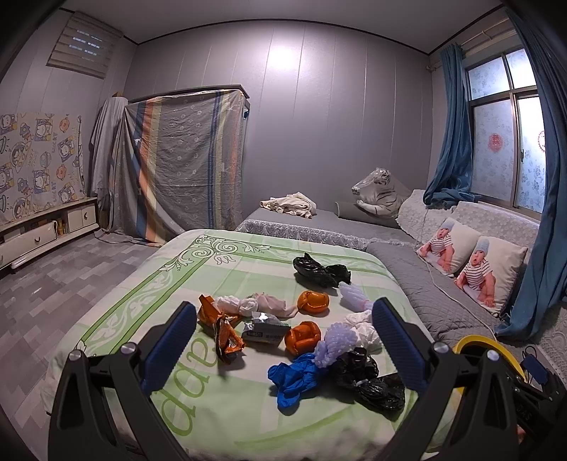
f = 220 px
Input: Camera-to-surface at (317,54) range in m?
Output: 1.89 metres
Input: Camera-to-surface at (290,220) range in m?
Output: 1.73 metres
Input: Camera-to-surface at (398,210) range in m?
Output: 2.17 metres
Input: Camera-to-surface at (181,406) range in m?
Output: 0.18 metres
Input: Camera-to-surface at (253,320) range in m?
Output: 0.32 metres
Input: Camera-to-surface at (352,187) range in m?
Output: 2.34 metres
